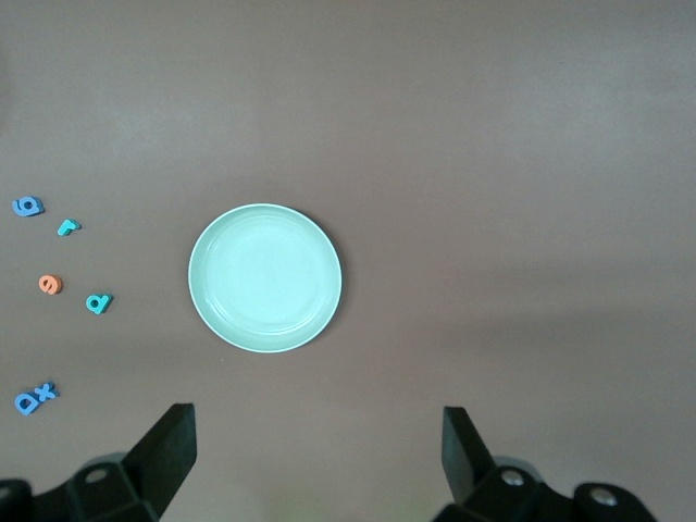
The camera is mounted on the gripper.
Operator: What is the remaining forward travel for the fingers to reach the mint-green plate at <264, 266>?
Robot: About 15.9 inches along the axis.
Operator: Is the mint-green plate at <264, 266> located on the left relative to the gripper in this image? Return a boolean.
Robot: true
